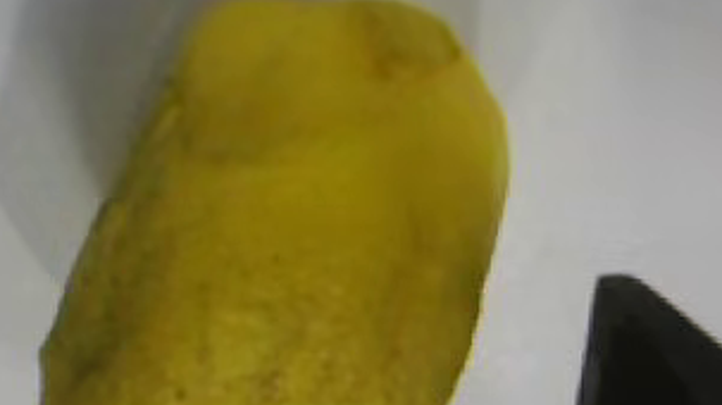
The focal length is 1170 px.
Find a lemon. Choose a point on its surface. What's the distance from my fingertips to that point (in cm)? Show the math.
Where the fingertips would meet: at (272, 360), depth ≈ 12.1 cm
Lemon: at (277, 284), depth ≈ 11.5 cm
Forward = object depth − fingertip depth = 11.5 − 12.1 = -0.6 cm
Right of the fingertips ≈ 0.1 cm
Down from the fingertips ≈ -0.9 cm
Total distance = √(forward² + right² + down²) = √((-0.6)² + 0.1² + (-0.9)²) = 1.1 cm
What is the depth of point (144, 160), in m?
0.131
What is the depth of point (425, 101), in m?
0.123
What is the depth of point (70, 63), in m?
0.149
